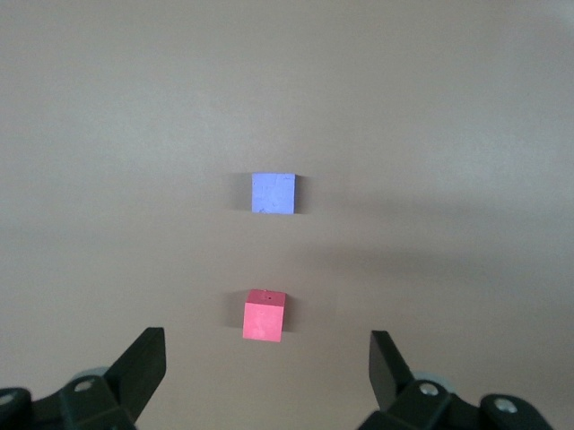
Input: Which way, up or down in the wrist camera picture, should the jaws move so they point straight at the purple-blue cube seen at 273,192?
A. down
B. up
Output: B. up
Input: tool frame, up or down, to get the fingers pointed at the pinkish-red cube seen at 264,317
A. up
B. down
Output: B. down
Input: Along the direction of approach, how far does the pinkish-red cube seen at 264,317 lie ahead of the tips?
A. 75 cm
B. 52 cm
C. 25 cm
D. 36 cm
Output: D. 36 cm
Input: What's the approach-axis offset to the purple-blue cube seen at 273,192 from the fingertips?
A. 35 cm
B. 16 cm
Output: A. 35 cm
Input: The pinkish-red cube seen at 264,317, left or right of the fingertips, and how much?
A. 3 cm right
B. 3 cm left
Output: B. 3 cm left
